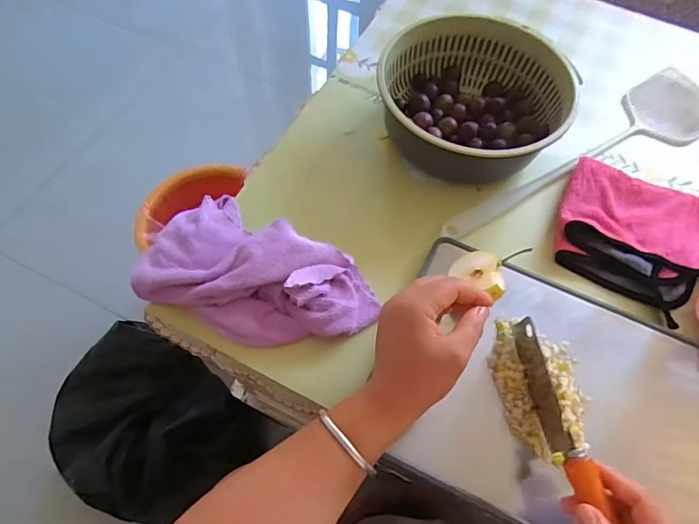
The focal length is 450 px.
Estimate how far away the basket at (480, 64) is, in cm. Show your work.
Edge pixels: (377, 88), (578, 88)
Real size: about 24.8 cm
Apparent size = 578 - 377 = 201 px
Depth = focal length * real size / apparent size = 450 * 24.8 / 201 = 55.5 cm
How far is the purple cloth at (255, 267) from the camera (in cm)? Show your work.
Edge pixels: (158, 233), (368, 326)
Real size: about 23.6 cm
Apparent size = sqrt((368 - 158)^2 + (326 - 233)^2) = 230 px
Depth = focal length * real size / apparent size = 450 * 23.6 / 230 = 46.2 cm
